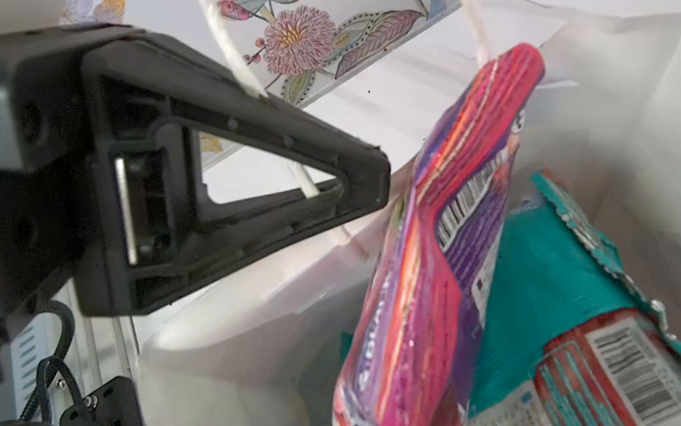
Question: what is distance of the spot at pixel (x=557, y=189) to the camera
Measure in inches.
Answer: Approximately 7.5 inches.

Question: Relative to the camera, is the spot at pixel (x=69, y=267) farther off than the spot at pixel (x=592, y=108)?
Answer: No.

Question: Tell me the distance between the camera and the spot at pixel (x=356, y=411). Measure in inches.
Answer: Approximately 3.5 inches.

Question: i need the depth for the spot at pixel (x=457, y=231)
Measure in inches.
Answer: Approximately 4.1 inches.

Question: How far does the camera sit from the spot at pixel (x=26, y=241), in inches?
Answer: Approximately 4.3 inches.

